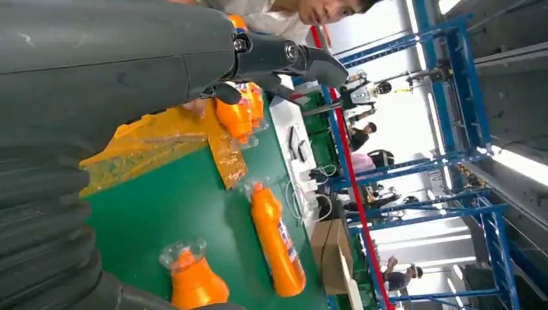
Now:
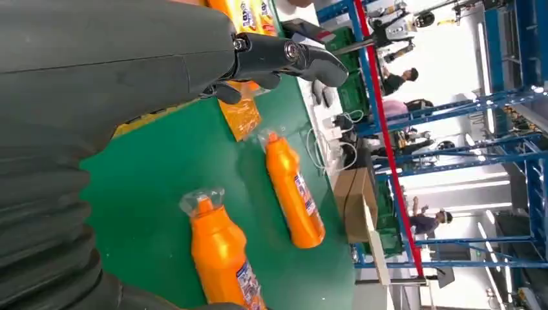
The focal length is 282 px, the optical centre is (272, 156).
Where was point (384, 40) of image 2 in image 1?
[350, 103]
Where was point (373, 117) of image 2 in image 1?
[343, 172]
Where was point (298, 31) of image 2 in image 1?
[277, 94]
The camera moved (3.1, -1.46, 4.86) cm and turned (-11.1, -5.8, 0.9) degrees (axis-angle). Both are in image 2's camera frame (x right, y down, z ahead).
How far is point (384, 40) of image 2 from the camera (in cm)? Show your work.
In image 1: (350, 103)
Lens distortion: small
Without the rotation = (350, 103) rotated by (11.1, 5.8, -0.9) degrees = (386, 39)
Parallax in x = 386 - 384 = 2 px, too small to triangulate
Depth ≈ 295.4 cm
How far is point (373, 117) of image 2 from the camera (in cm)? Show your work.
In image 1: (343, 172)
Lens distortion: small
Without the rotation = (343, 172) rotated by (11.1, 5.8, -0.9) degrees = (375, 115)
Parallax in x = 375 - 373 = 2 px, too small to triangulate
Depth ≈ 227.9 cm
